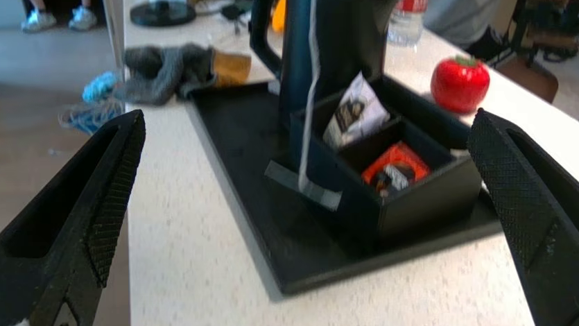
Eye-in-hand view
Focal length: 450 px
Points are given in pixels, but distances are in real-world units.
Operator: dist the spot at pixel 27,64 to the spot at pixel 399,91?
Robot: Somewhere around 296.9 cm.
Operator: The spot at pixel 164,163 or the spot at pixel 163,78: which one is nearer the camera?
Robot: the spot at pixel 164,163
Operator: What's the distance from my viewpoint to the spot at pixel 399,91?
Robot: Roughly 48.7 cm.
Operator: How far into the scene is the spot at pixel 437,271, counting from the camera?
Robot: 39.7 cm, roughly.
Operator: Say the depth of the spot at pixel 27,64.
Robot: Roughly 278.2 cm.
Operator: How far off is the spot at pixel 407,270 from whoever took this picture?
Robot: Approximately 39.8 cm.
